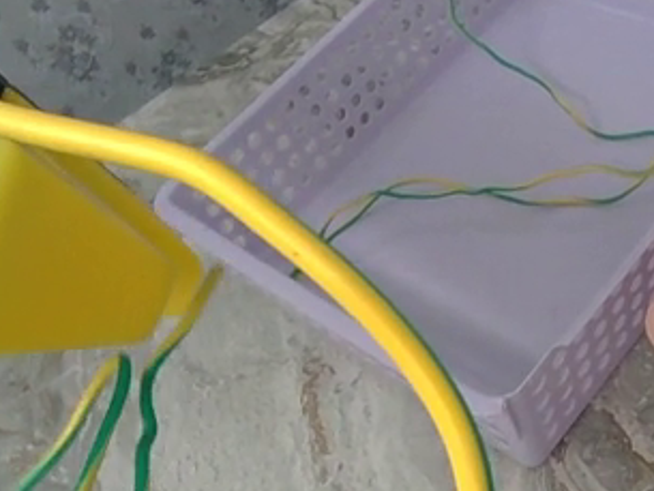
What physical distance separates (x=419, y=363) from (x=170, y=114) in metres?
0.641

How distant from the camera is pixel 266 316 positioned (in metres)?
0.512

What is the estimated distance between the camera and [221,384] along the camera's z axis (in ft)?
1.615

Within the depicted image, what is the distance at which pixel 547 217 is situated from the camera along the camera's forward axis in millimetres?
479

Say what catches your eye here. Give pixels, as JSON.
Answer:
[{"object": "yellow-green cable", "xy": [423, 380]}]

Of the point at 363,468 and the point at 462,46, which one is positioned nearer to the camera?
the point at 363,468

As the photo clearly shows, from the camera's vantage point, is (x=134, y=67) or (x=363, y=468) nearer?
(x=363, y=468)

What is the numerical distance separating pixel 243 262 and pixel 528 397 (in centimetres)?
16.3

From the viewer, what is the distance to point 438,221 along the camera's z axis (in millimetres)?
508

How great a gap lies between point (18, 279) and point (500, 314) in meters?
0.351

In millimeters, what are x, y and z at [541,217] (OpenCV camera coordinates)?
(125, -17, 480)

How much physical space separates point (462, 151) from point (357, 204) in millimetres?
76

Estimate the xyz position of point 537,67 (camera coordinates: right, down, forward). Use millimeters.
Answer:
(142, -121, 563)

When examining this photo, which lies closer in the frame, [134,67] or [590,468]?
[590,468]

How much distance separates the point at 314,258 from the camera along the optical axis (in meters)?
0.065

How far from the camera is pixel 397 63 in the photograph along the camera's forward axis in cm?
56.9

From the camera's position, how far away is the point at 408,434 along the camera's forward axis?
0.425 meters

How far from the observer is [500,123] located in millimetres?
541
